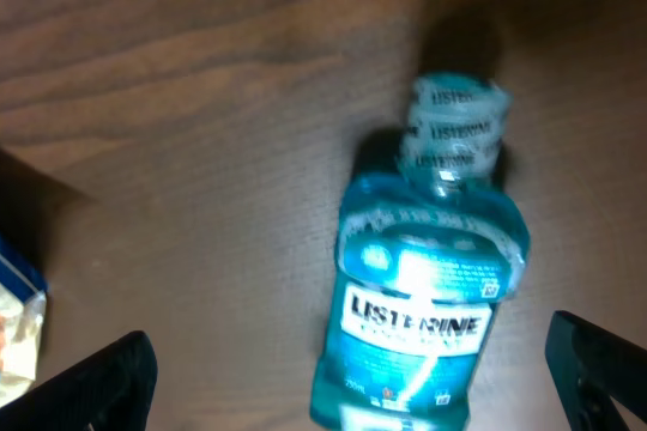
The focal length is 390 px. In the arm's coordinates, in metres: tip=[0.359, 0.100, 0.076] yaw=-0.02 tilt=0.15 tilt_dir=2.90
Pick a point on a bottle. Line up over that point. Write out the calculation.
Bottle: at (433, 240)
Going straight down, the gripper lands at: (358, 257)
Offset right in the picture ≈ 0.025 m
Offset up in the picture ≈ 0.010 m
Picture right, in the arm's axes = (cos(yaw), sin(yaw)) = (cos(-0.02), sin(-0.02)) = (1.000, -0.020)
Picture up, in the arm's axes = (-sin(yaw), cos(yaw)) = (0.020, 1.000)
Move = offset right × picture right + offset up × picture up = 0.025 × (1.000, -0.020) + 0.010 × (0.020, 1.000) = (0.025, 0.009) m
Goal = tip + move = (0.359, 0.100) + (0.025, 0.009) = (0.384, 0.109) m
Distance to move = √(0.025² + 0.009²) = 0.027 m
Already lined up (within 0.02 m)? 0.027 ≥ 0.02, so no
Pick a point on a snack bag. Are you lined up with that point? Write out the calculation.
Snack bag: at (1, 286)
Going straight down, the gripper lands at: (358, 257)
Offset right in the picture ≈ -0.149 m
Offset up in the picture ≈ -0.021 m
Picture right, in the arm's axes = (cos(yaw), sin(yaw)) = (cos(-0.02), sin(-0.02)) = (1.000, -0.020)
Picture up, in the arm's axes = (-sin(yaw), cos(yaw)) = (0.020, 1.000)
Move = offset right × picture right + offset up × picture up = -0.149 × (1.000, -0.020) + (-0.021) × (0.020, 1.000) = (-0.149, -0.018) m
Goal = tip + move = (0.359, 0.100) + (-0.149, -0.018) = (0.210, 0.082) m
Distance to move = √((-0.149)² + (-0.018)²) = 0.150 m
Lined up (within 0.02 m)? 0.150 ≥ 0.02, so no
